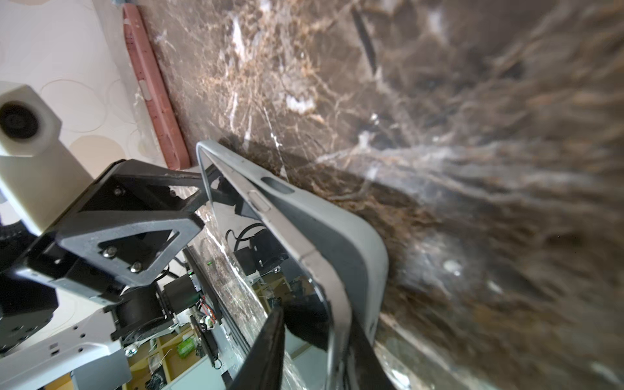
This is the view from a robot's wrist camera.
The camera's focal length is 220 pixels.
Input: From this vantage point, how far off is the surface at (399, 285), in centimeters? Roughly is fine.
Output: Around 7 centimeters.
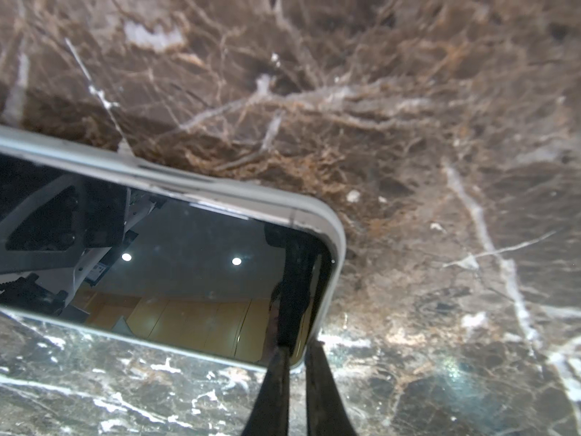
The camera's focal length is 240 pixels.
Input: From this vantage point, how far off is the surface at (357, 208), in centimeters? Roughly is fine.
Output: Around 8 centimeters.
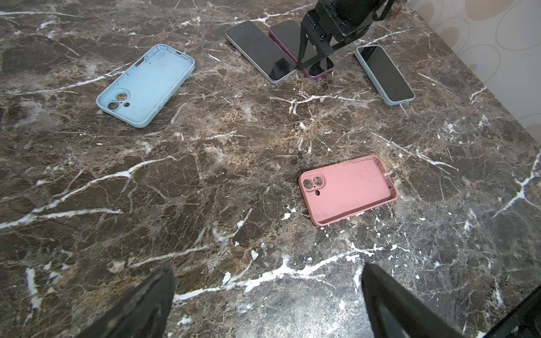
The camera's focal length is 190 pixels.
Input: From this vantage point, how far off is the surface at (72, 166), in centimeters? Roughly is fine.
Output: Around 24 centimeters.
